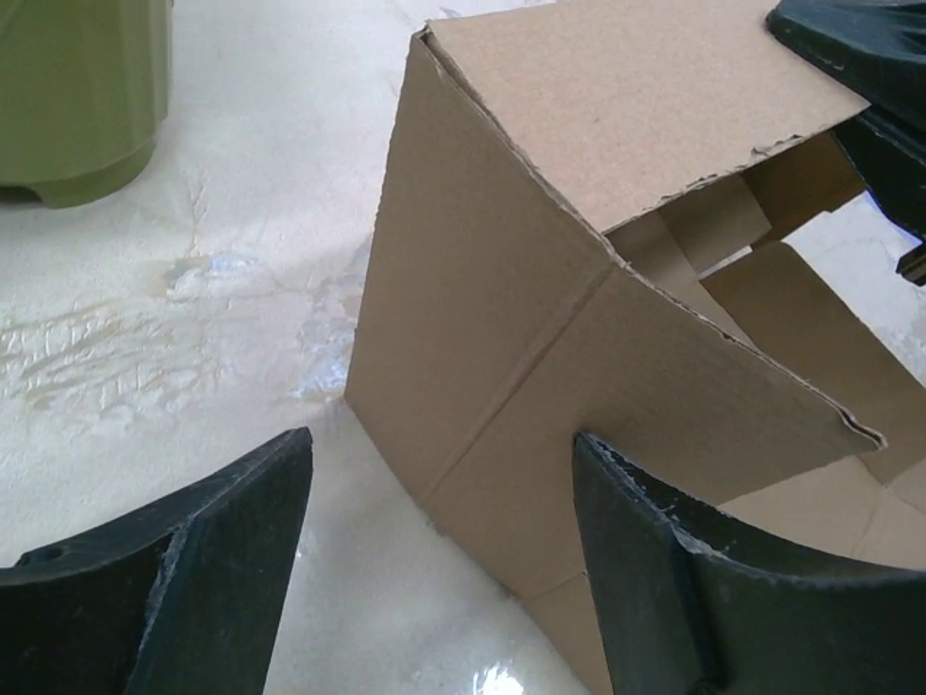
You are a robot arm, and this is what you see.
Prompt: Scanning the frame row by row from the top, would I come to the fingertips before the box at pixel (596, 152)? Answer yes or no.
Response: No

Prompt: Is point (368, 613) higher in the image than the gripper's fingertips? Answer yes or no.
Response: No

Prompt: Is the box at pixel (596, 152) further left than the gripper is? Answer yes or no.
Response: No

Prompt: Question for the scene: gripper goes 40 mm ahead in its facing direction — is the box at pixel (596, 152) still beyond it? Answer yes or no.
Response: No

